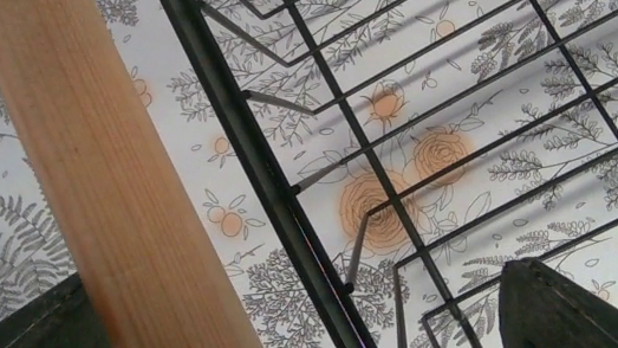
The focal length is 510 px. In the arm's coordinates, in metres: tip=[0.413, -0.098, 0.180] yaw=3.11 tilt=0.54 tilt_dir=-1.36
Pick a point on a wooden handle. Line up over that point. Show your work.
Wooden handle: pixel (164, 300)
Going straight down, the gripper lands at: (361, 199)
Offset right in the image ≈ -0.017 m
Offset up in the image ≈ 0.004 m
Image right, in the arm's axes = (cos(yaw), sin(yaw)) = (cos(3.11), sin(3.11)) = (-1.000, 0.032)
Image up, in the arm's axes = (-sin(yaw), cos(yaw)) = (-0.032, -1.000)
Move = offset right × image right + offset up × image up = -0.017 × (-1.000, 0.032) + 0.004 × (-0.032, -1.000) = (0.017, -0.005) m
Target = tip + move = (0.413, -0.098) + (0.017, -0.005) = (0.430, -0.103) m
Length of the move = √(0.017² + (-0.005)²) = 0.018 m
Lined up before moving (within 0.02 m)? 0.018 < 0.02, so yes
